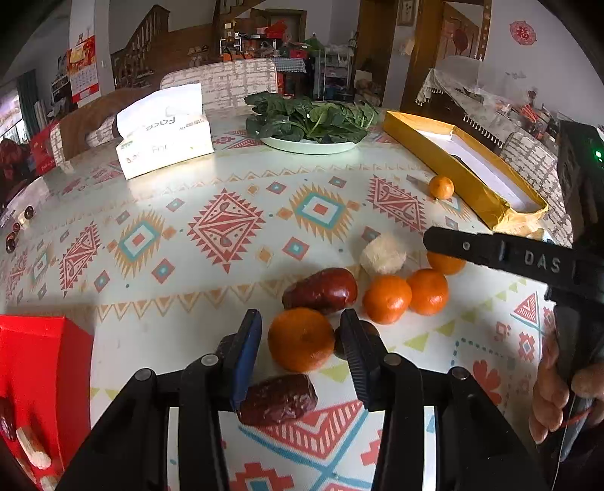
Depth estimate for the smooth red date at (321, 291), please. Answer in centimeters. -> Roughly 13.6 cm.
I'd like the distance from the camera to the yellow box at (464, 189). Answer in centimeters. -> Somewhere near 25.4 cm.
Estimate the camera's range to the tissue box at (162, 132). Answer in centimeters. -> Roughly 23.7 cm.
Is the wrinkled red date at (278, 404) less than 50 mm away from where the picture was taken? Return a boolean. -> False
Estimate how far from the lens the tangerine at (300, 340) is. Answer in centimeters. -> Its depth is about 11.0 cm.
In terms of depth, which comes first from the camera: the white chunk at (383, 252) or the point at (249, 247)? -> Looks like the white chunk at (383, 252).
